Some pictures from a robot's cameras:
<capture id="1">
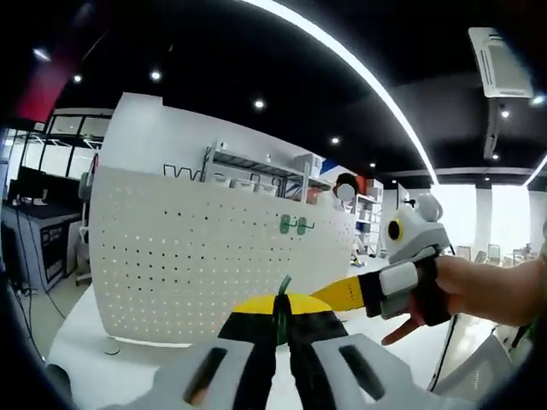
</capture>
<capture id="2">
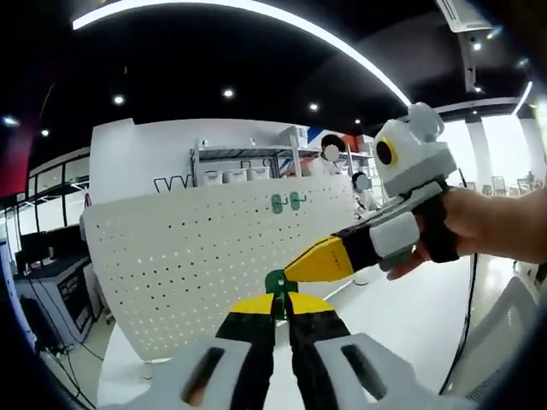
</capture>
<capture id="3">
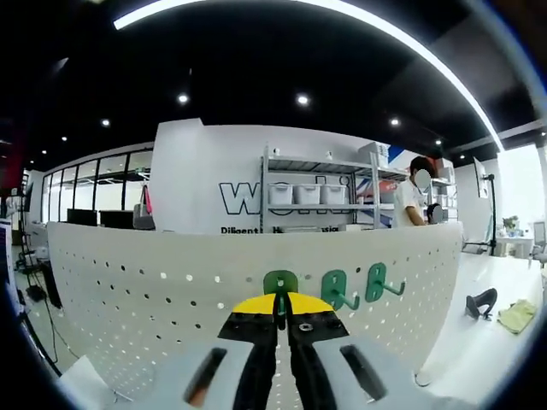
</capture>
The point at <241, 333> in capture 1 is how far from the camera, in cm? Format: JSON {"estimate_cm": 6.0}
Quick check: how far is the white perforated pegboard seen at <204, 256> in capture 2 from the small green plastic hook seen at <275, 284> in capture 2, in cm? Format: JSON {"estimate_cm": 24.4}
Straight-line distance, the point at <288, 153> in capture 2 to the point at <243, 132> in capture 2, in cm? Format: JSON {"estimate_cm": 88.2}
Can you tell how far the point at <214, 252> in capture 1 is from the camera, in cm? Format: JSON {"estimate_cm": 33.0}
